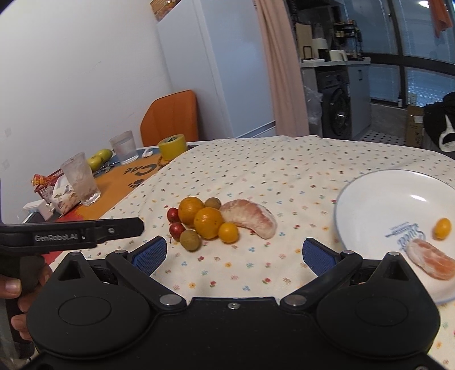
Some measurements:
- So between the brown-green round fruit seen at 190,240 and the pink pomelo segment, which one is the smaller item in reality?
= brown-green round fruit
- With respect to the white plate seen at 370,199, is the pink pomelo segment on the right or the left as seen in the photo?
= left
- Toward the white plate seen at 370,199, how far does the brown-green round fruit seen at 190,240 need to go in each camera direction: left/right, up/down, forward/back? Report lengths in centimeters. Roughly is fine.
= 23 to the right, 5 up, 2 back
